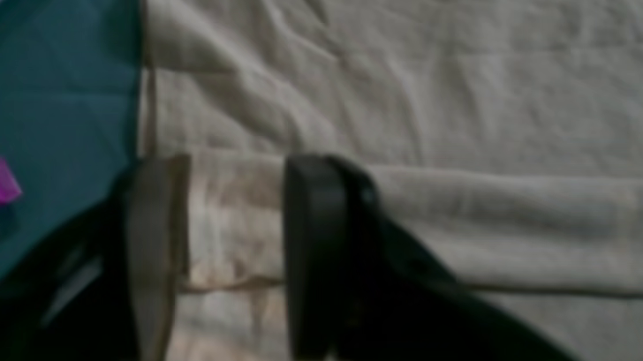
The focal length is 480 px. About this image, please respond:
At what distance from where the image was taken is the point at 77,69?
21.4 centimetres

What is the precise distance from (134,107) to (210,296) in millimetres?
94

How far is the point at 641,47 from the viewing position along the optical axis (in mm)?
274

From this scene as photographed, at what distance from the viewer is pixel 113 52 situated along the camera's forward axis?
0.720ft

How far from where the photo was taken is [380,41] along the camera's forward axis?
246mm

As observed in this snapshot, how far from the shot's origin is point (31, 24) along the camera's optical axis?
0.214 m

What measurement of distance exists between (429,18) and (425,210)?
0.095 metres

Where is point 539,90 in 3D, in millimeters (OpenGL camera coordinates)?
(102, 42, -257)

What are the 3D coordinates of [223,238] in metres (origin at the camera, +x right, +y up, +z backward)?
(-0.043, -0.026, -0.205)

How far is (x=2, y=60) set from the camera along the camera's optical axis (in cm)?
20.8

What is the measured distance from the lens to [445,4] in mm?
258

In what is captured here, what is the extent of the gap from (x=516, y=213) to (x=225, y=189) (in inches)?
5.31

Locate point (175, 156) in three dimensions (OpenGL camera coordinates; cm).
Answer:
(-6.6, 1.1, -21.1)

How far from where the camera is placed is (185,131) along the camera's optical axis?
21.5 cm

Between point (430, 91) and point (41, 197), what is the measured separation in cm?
18.7

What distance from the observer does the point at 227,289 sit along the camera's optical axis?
20.4 centimetres

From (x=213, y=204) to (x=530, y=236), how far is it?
147 millimetres

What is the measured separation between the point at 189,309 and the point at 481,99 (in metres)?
0.169
